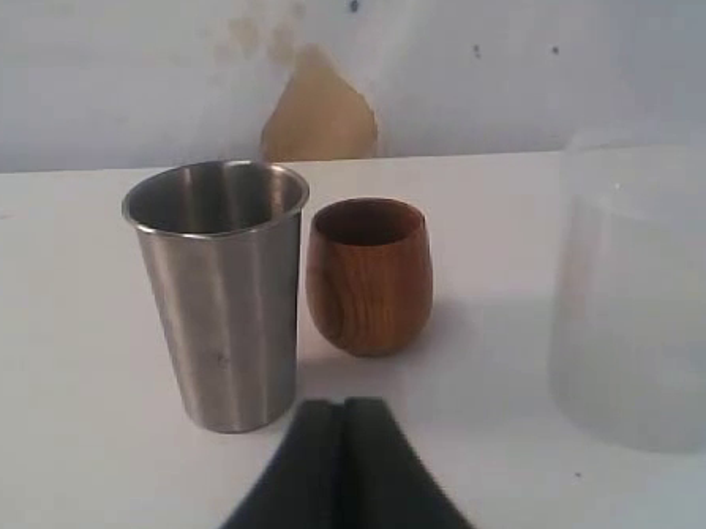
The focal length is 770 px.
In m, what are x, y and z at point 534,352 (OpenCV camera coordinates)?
(0.108, 0.052, 0.470)

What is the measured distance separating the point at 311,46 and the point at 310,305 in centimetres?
31.7

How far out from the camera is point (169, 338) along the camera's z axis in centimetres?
38.3

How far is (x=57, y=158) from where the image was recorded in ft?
2.437

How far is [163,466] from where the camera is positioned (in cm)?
38.9

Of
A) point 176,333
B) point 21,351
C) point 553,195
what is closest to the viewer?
point 176,333

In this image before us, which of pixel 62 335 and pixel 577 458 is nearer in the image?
pixel 577 458

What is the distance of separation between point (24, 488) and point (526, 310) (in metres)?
0.313

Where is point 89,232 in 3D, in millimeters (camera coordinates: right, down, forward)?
(-211, -25, 616)

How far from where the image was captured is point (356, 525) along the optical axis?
0.307ft

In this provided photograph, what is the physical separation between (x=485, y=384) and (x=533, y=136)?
388mm

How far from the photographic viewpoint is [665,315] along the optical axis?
0.345 metres

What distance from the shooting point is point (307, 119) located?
736 mm

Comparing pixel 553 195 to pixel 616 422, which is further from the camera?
pixel 553 195

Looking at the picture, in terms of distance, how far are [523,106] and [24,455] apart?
1.770 ft

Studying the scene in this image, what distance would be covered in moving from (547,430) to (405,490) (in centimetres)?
33.9

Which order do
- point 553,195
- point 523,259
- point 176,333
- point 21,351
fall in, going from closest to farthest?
1. point 176,333
2. point 21,351
3. point 523,259
4. point 553,195

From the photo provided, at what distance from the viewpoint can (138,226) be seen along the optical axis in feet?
1.094

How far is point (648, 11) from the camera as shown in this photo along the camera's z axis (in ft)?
2.287

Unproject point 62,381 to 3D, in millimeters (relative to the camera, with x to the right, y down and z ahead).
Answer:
(-168, 67, 449)

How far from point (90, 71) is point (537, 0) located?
405 mm

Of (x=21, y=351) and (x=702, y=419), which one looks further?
(x=21, y=351)

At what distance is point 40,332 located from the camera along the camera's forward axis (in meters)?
0.492
